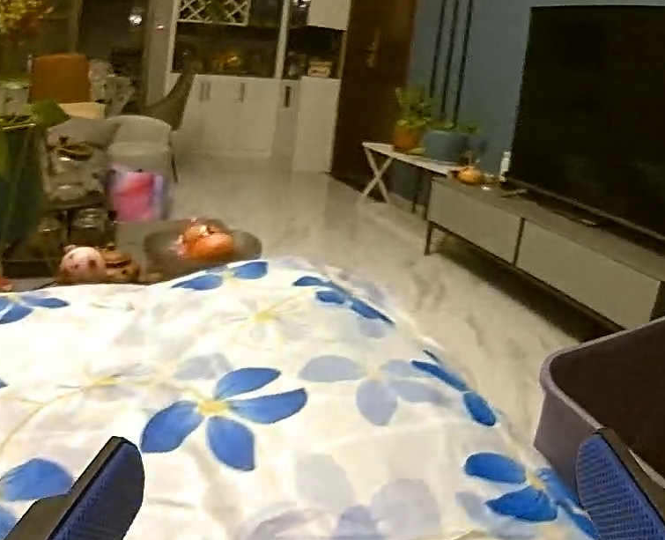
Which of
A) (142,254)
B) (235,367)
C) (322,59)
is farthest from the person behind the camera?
(322,59)

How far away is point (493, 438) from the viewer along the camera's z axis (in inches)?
12.51

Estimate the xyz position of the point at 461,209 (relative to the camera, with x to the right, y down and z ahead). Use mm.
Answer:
(565, -272, 2321)

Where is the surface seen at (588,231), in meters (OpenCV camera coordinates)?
(0.948, -0.152, 1.835)

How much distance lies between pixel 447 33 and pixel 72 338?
10.313 feet

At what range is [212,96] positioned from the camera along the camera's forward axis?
4.707 meters

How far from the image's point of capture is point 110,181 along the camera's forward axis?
84.68 inches

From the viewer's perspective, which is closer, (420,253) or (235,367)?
(235,367)

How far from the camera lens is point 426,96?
3.243 metres

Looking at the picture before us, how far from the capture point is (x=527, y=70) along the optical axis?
2.162 metres

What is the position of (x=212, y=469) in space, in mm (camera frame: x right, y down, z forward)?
(-63, 101, 258)

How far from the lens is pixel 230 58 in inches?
184.79

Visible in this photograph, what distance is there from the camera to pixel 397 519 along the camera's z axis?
23.3 centimetres

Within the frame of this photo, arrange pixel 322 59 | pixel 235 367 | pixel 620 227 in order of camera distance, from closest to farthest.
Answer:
1. pixel 235 367
2. pixel 620 227
3. pixel 322 59

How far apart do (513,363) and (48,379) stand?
1519 millimetres

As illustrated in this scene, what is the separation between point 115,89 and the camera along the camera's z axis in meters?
3.200

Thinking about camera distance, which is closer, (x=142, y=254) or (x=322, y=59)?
(x=142, y=254)

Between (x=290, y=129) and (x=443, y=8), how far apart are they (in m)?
1.967

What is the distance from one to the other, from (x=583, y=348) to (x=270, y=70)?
16.155 feet

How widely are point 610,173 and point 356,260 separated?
46.67 inches

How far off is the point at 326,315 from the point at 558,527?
0.249m

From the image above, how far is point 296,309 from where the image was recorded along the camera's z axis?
0.439 m
